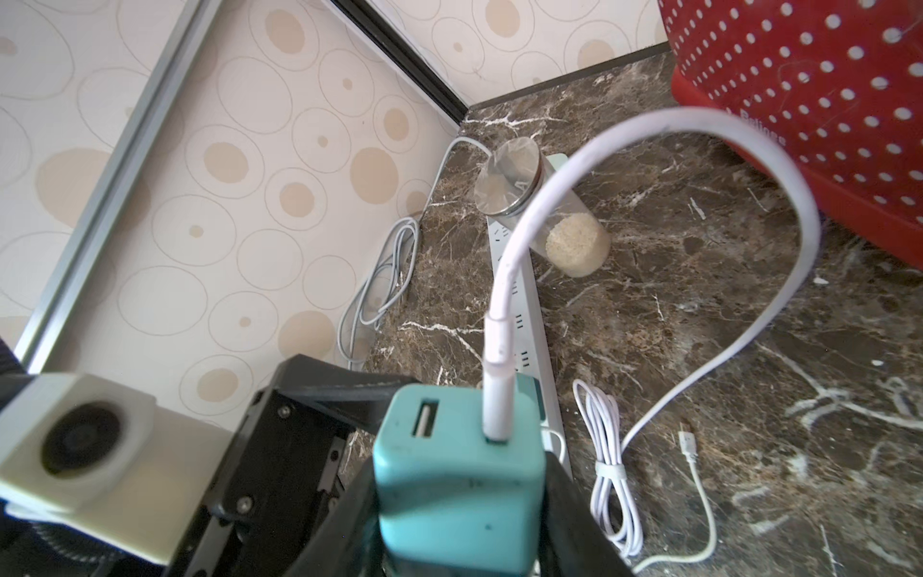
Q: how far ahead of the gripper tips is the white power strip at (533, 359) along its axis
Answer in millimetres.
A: 214
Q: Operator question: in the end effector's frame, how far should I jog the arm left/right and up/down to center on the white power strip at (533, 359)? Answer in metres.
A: 0.077 right / 0.131 down
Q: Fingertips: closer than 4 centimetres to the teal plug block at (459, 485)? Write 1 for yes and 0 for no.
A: 1
